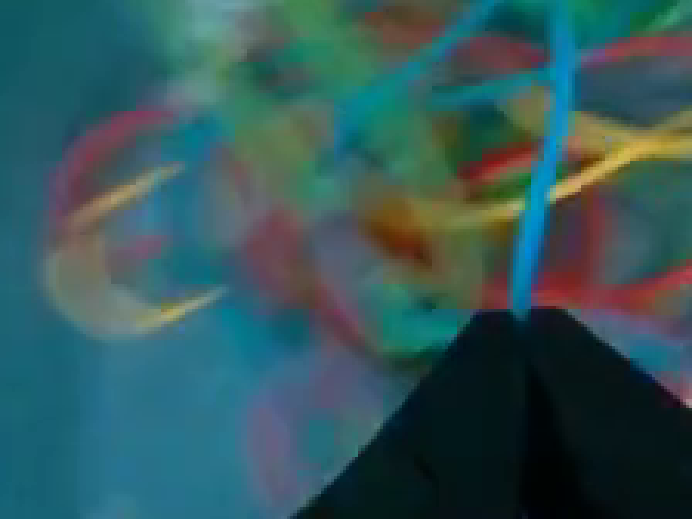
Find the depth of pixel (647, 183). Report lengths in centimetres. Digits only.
14.7
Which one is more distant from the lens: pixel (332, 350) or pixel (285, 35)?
pixel (332, 350)
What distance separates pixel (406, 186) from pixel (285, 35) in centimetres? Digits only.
2.9
